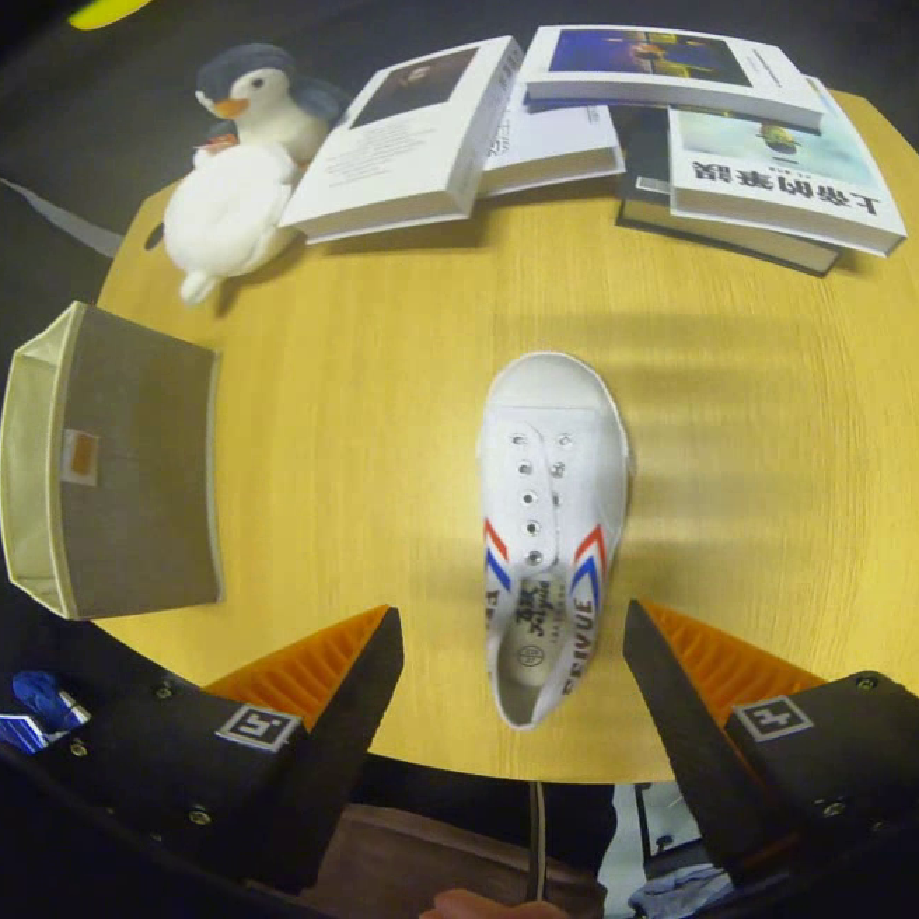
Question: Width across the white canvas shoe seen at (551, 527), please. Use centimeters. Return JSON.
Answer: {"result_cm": 7.3}

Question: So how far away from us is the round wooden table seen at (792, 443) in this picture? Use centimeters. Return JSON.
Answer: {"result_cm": 25.6}

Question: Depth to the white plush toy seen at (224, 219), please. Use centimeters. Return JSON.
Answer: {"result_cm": 29.6}

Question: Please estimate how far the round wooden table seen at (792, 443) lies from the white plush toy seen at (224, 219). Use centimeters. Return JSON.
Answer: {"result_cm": 47.9}

